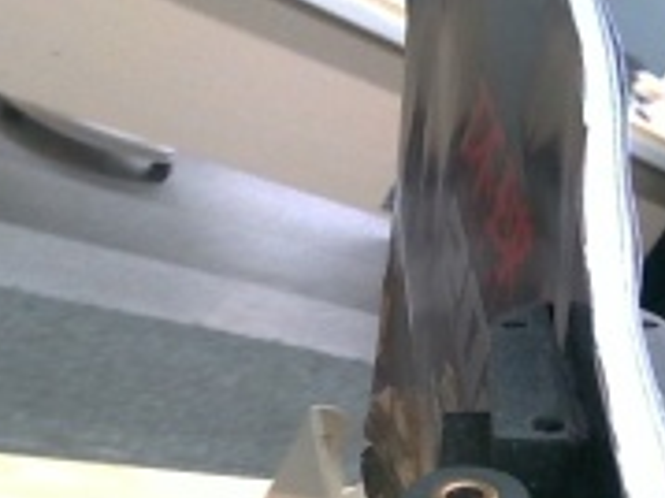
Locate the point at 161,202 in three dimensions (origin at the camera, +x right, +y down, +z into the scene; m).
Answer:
(-0.396, -0.106, 2.078)

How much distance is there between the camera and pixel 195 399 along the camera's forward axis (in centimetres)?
155.1

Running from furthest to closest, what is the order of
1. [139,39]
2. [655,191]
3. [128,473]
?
1. [655,191]
2. [139,39]
3. [128,473]

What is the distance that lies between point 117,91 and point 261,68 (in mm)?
248

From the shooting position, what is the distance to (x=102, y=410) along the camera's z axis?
1.44 m

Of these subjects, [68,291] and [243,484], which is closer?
[243,484]

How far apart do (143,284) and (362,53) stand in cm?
66.5

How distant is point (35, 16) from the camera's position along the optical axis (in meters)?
1.43

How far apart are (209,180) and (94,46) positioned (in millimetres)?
825

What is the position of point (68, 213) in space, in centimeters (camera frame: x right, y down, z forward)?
(-54.8, -6.9, 188.0)

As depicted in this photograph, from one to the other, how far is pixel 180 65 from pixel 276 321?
24.28 inches

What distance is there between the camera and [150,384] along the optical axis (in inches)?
60.70

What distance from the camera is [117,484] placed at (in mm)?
515

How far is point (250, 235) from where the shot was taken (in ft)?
6.98

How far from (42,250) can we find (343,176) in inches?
23.97

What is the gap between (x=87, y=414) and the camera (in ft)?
4.66

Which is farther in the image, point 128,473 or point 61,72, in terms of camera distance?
point 61,72

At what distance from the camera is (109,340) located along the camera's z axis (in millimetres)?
1598

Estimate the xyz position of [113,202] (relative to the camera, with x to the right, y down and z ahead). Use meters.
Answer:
(-0.484, -0.099, 1.990)

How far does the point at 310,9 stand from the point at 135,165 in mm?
819

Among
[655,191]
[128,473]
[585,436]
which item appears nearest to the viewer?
[585,436]

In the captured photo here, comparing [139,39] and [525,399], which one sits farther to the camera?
[139,39]

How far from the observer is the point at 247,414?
1.57 meters
